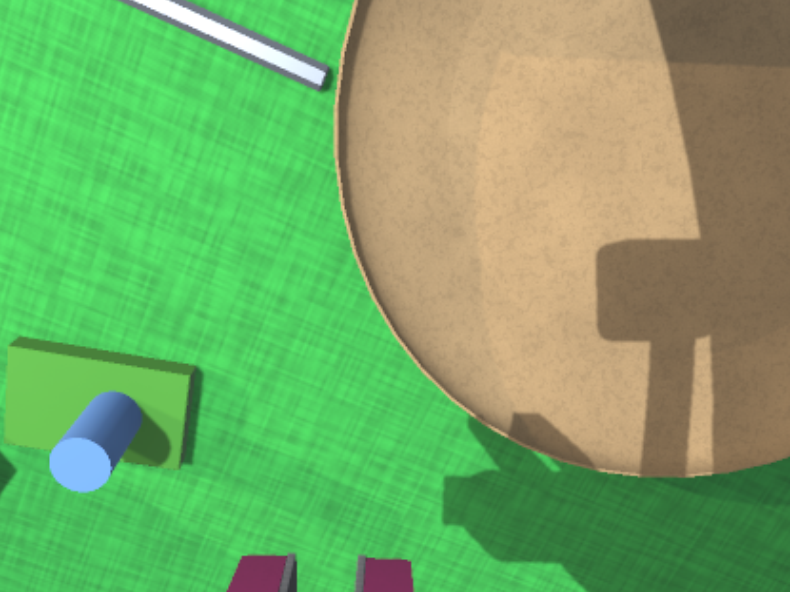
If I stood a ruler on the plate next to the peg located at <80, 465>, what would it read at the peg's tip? 40 millimetres.
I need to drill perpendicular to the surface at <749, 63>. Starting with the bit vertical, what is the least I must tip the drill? 0°.
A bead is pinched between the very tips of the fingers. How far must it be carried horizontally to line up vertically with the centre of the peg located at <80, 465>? 106 millimetres.
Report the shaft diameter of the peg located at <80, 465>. 21 millimetres.
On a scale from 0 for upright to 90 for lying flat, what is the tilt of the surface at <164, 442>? 90°.
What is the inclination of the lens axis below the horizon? 74°.
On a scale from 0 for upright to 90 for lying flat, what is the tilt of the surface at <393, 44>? 68°.
